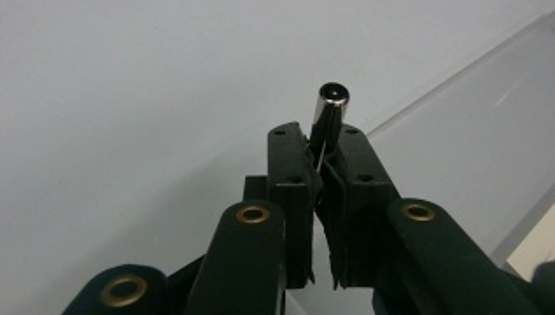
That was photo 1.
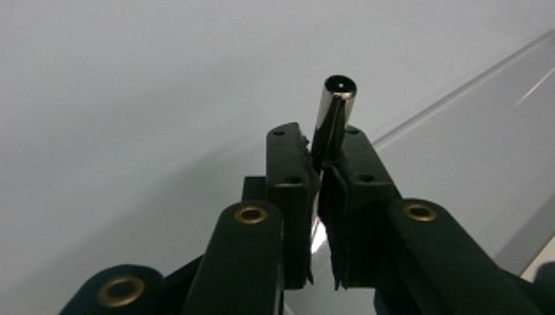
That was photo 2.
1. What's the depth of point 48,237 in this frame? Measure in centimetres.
10.3 cm from the camera.
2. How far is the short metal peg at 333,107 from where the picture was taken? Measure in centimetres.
I'd say 8.9 cm.
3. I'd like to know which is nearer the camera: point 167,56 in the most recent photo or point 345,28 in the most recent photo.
point 167,56 in the most recent photo
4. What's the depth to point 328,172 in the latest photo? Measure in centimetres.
Close to 9.6 cm.
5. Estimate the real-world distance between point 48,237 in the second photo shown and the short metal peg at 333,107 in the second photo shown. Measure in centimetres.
Estimated: 8.4 cm.
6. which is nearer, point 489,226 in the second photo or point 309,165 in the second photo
Point 309,165 in the second photo, by the look of it.
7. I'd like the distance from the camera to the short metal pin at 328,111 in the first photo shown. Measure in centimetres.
The camera is 9.2 cm from the short metal pin at 328,111 in the first photo shown.
